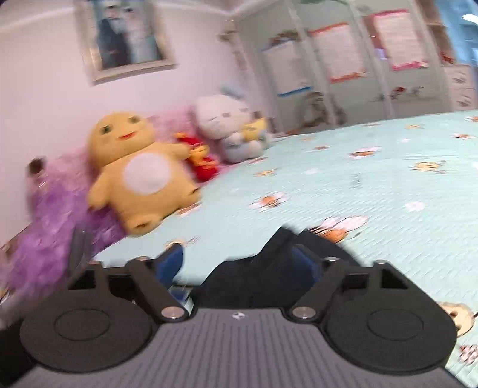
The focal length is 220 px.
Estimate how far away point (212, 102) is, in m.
1.385
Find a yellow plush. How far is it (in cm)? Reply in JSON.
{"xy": [134, 173], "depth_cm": 87.2}
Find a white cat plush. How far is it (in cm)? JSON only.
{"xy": [230, 128], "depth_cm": 138.4}
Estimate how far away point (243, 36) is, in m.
2.220
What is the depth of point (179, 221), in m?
0.913
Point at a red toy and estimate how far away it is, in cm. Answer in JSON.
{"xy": [203, 161], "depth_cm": 130.9}
